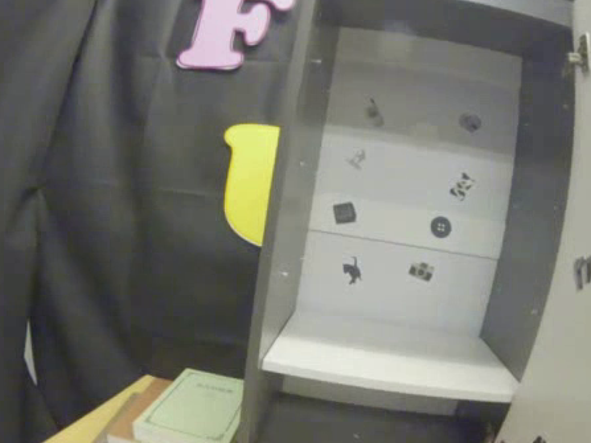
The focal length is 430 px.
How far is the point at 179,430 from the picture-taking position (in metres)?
0.676

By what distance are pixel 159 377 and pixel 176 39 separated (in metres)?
1.139

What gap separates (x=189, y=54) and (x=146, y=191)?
470mm

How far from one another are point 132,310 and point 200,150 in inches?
21.28

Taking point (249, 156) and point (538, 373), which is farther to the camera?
point (249, 156)

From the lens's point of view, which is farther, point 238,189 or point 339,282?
point 238,189

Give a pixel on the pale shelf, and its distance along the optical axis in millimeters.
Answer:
(390, 361), 604 millimeters

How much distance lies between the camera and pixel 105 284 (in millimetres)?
1115

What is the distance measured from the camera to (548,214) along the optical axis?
0.570m

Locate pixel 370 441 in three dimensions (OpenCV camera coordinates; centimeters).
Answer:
(14.2, 46.3, 68.1)

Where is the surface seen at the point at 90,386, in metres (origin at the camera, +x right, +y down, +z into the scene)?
(-0.642, 0.573, 1.108)

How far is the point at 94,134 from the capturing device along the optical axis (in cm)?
111.1

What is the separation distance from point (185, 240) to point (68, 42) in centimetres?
82.8

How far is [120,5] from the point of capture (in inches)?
45.11

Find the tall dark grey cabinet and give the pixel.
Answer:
(280, 295)

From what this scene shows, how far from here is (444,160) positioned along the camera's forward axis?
2.646 ft

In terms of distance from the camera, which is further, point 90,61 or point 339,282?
point 90,61

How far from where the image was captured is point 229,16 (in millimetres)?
1113

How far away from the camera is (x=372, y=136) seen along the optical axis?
82.9 centimetres
